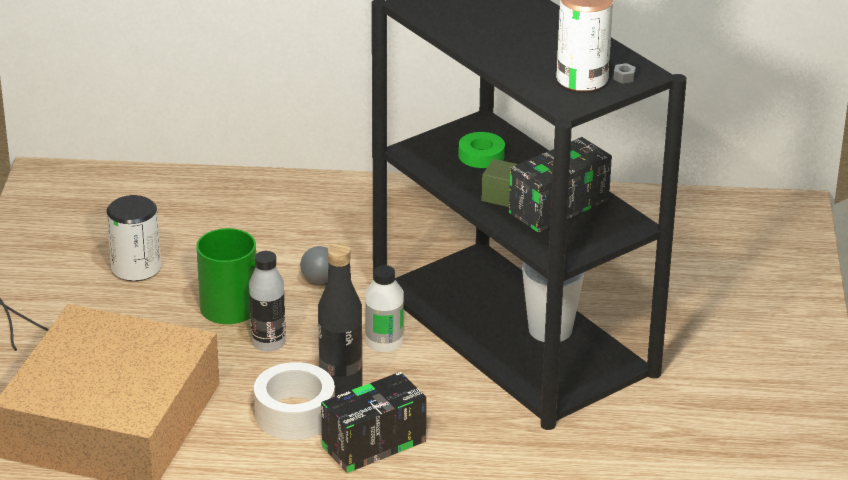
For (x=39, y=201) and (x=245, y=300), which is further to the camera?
(x=39, y=201)

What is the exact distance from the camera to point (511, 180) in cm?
303.2

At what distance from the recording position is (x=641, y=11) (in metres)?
3.411

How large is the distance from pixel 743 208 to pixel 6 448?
48.11 inches

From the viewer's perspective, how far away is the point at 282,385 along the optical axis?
3.107 metres

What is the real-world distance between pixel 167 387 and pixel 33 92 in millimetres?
762

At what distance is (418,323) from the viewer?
10.725 feet

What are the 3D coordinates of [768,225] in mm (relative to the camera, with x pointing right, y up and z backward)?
(532, 22, -3487)

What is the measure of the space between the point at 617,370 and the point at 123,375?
68.8 cm

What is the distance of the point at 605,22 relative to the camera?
2.821 metres

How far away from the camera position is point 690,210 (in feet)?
11.546

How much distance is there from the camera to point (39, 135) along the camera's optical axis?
3606 mm

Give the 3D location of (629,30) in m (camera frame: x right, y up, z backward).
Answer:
(0.312, 0.318, -3.430)

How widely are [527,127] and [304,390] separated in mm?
659

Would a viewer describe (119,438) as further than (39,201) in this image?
No

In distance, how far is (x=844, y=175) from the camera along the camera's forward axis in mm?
5186

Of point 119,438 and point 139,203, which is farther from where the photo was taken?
point 139,203
